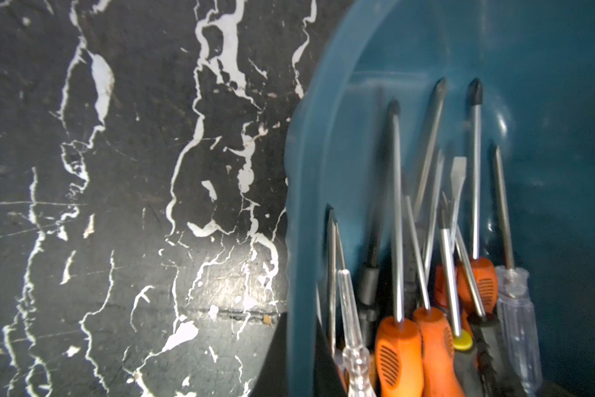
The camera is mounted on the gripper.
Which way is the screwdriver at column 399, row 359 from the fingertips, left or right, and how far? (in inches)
right by 2 inches

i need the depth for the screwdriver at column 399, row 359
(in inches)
about 5 inches

